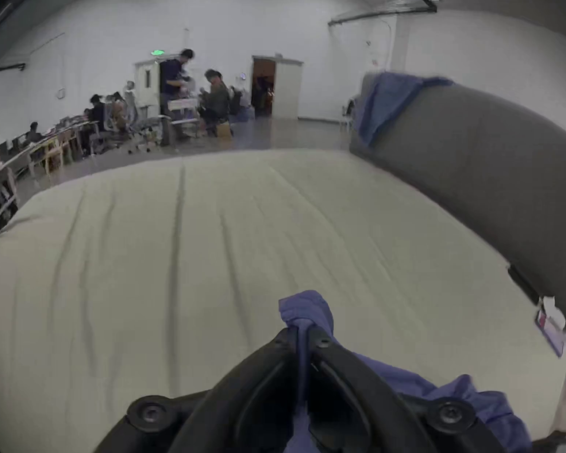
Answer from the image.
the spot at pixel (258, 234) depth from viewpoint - 18 in
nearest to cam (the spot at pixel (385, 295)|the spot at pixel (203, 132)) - the spot at pixel (385, 295)
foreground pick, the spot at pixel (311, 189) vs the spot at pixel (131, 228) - the spot at pixel (131, 228)
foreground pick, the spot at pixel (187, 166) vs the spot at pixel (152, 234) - the spot at pixel (152, 234)
